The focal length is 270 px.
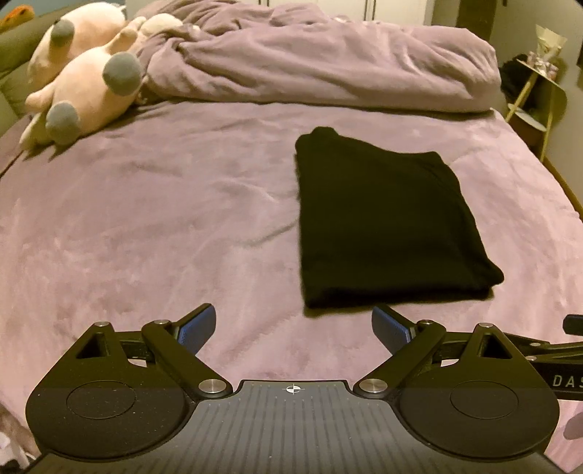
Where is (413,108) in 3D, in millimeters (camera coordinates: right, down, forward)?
(282, -308, 537)

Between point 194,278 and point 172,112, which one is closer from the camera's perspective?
point 194,278

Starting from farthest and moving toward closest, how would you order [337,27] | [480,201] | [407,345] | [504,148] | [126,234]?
[337,27]
[504,148]
[480,201]
[126,234]
[407,345]

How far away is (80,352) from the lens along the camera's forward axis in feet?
0.21

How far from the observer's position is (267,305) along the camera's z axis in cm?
24.8

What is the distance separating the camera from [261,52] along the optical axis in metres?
0.52

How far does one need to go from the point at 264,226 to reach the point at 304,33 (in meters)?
0.55

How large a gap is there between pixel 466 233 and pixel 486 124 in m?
0.52

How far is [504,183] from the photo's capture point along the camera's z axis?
388mm

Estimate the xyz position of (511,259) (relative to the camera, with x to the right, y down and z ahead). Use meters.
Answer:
(0.296, 0.024, 0.280)

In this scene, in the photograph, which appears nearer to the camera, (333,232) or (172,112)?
(333,232)

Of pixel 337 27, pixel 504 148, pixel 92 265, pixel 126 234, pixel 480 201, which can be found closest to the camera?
pixel 92 265

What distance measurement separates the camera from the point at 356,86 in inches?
19.79

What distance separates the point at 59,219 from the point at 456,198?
0.58 m

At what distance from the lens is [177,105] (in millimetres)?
557

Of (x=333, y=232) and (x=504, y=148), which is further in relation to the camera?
(x=504, y=148)

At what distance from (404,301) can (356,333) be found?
0.196 feet

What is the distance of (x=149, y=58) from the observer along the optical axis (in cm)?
55.2

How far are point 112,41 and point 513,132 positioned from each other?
114.7 centimetres

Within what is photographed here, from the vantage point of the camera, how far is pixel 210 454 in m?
0.04

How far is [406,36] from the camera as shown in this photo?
20.12 inches

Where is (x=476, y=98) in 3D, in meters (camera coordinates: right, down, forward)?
(0.466, -0.361, 0.503)

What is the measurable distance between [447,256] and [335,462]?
10.67 inches
